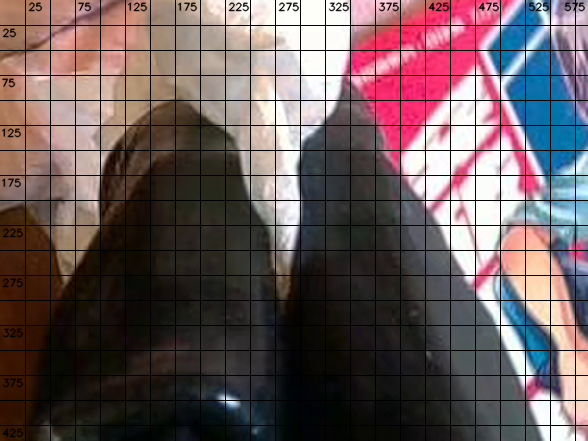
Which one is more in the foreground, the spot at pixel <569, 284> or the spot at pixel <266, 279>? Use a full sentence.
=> Of the spot at pixel <569, 284> and the spot at pixel <266, 279>, nearest the camera position is the spot at pixel <266, 279>.
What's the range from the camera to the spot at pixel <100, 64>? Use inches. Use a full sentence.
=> The spot at pixel <100, 64> lies at roughly 8.1 inches from the camera.
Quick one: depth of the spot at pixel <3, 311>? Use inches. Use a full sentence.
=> From the viewpoint of this photo, the spot at pixel <3, 311> is 24.8 inches away.
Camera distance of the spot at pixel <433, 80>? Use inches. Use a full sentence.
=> From the look of it, the spot at pixel <433, 80> is 8.3 inches from the camera.
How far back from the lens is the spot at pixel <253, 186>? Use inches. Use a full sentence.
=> The spot at pixel <253, 186> lies at roughly 2.6 inches from the camera.
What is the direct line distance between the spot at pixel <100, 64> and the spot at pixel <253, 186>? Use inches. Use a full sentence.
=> The straight-line distance between the spot at pixel <100, 64> and the spot at pixel <253, 186> is 5.9 inches.
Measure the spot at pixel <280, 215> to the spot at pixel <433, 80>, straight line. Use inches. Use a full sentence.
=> Taking depth into account, the spot at pixel <280, 215> and the spot at pixel <433, 80> are 6.1 inches apart.
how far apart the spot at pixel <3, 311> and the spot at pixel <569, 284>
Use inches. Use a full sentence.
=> The real-world distance between the spot at pixel <3, 311> and the spot at pixel <569, 284> is approximately 20.0 inches.
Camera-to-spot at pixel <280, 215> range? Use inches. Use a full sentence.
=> Seen from the camera, the spot at pixel <280, 215> lies at a depth of 2.5 inches.
